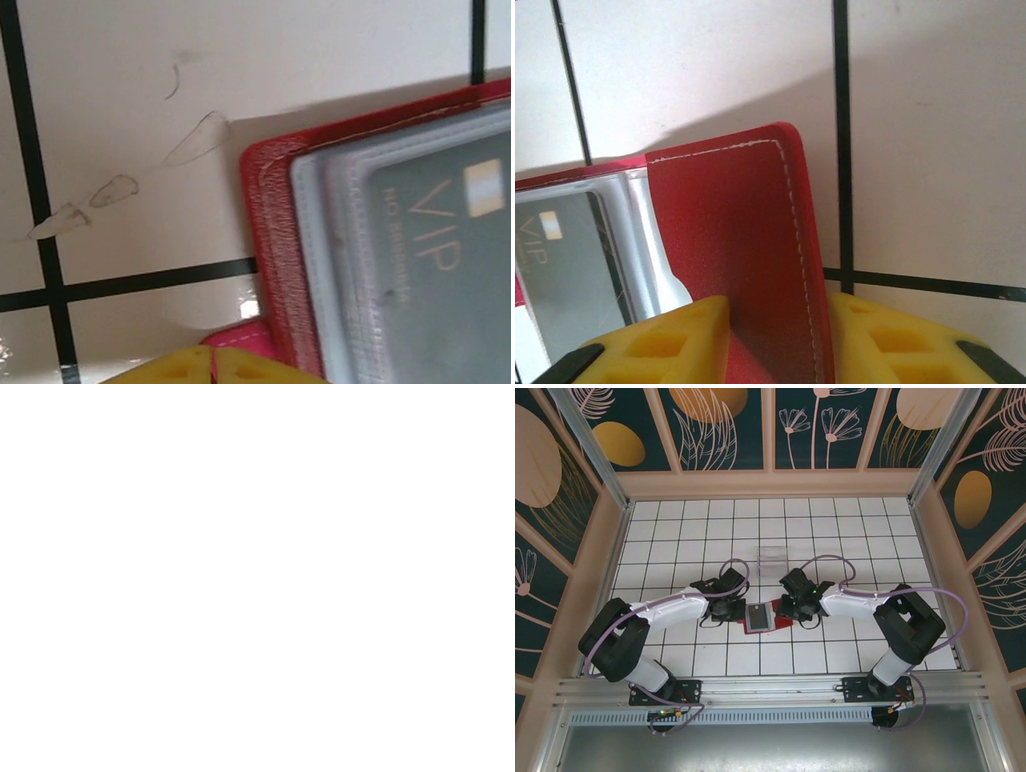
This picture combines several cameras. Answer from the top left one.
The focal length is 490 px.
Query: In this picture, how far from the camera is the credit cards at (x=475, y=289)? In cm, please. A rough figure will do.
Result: 12 centimetres
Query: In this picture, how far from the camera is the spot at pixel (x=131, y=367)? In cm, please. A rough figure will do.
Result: 11 centimetres
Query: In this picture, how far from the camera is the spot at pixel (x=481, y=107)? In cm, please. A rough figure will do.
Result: 12 centimetres
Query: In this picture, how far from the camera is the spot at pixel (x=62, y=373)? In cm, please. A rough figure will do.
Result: 10 centimetres
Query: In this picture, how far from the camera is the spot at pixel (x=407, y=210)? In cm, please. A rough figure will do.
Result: 11 centimetres
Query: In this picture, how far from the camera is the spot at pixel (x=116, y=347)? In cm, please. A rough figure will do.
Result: 11 centimetres
